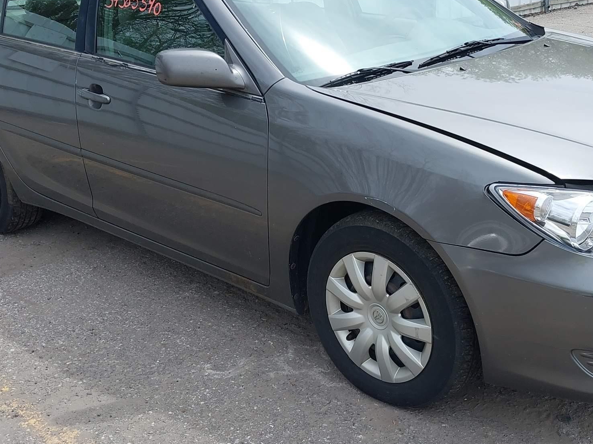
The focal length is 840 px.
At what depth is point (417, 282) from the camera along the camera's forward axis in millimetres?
2644

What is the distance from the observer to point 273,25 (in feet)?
10.6

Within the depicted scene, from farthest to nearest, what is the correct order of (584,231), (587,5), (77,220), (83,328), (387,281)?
(587,5) > (77,220) > (83,328) > (387,281) > (584,231)

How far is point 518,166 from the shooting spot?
244 cm

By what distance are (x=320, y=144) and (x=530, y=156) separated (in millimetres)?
741

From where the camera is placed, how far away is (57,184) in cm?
422

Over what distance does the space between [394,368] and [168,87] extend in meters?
1.43

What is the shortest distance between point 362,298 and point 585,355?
79 centimetres

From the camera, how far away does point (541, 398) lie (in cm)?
295

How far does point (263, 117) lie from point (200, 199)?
19.8 inches

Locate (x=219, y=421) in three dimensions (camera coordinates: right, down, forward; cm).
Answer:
(-27, 69, 299)

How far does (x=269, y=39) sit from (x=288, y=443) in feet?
4.85

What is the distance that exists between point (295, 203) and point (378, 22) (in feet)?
3.26

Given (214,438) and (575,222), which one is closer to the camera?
(575,222)

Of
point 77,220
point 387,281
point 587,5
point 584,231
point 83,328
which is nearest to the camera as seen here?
point 584,231

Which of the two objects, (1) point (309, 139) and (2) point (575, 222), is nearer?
(2) point (575, 222)

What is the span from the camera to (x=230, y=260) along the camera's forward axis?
11.1 ft

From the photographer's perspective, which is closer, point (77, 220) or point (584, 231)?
point (584, 231)

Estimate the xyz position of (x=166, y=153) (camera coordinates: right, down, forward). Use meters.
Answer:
(-0.52, -0.28, 3.44)

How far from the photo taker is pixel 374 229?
2722 millimetres

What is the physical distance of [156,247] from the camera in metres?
3.78

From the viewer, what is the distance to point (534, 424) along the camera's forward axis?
280 centimetres

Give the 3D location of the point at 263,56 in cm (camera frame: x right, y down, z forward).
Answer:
(-12, -62, 312)
